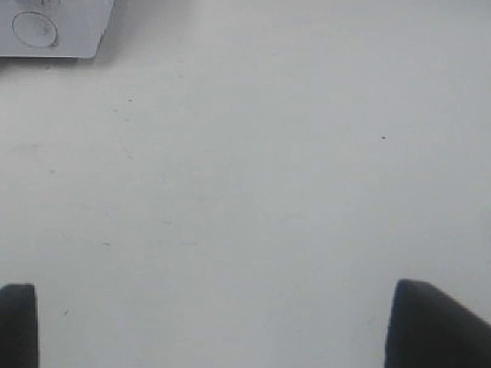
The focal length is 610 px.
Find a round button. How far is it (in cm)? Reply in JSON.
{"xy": [33, 27], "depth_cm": 50.0}
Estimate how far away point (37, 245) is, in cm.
42.1
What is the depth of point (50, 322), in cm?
38.4
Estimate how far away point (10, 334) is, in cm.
10.2
